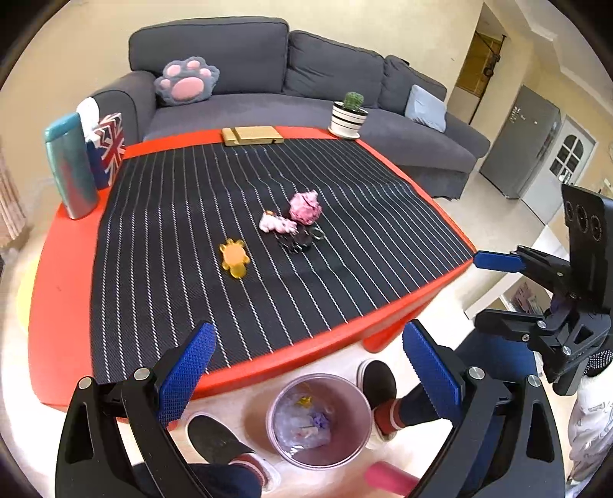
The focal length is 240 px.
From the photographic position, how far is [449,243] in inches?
14.63

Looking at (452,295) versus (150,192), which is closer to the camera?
(150,192)

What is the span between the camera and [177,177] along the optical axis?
12.91 inches

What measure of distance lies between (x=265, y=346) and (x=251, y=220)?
0.546 ft

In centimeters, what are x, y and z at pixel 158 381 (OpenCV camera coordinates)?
(-5.3, 4.3, 6.2)

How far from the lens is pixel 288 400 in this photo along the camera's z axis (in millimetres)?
524

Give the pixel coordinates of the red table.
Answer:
(57, 268)

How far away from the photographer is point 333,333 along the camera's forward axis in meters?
0.220

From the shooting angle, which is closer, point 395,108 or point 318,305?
point 318,305

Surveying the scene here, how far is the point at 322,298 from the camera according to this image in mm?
243

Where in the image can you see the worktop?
(69, 306)

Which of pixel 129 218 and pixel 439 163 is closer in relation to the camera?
pixel 129 218

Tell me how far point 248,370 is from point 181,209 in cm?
22.2

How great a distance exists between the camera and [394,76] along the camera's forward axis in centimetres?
110.6

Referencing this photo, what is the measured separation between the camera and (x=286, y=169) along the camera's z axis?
404 mm

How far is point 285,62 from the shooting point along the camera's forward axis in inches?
35.68

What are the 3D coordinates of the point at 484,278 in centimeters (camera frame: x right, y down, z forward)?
(101.3, 10.9, 108.5)

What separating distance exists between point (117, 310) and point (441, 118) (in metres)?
2.052

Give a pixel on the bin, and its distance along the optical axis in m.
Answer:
[320,419], 0.510 m

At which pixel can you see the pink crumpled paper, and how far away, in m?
(304, 207), 0.288 m

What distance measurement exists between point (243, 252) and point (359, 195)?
0.240m
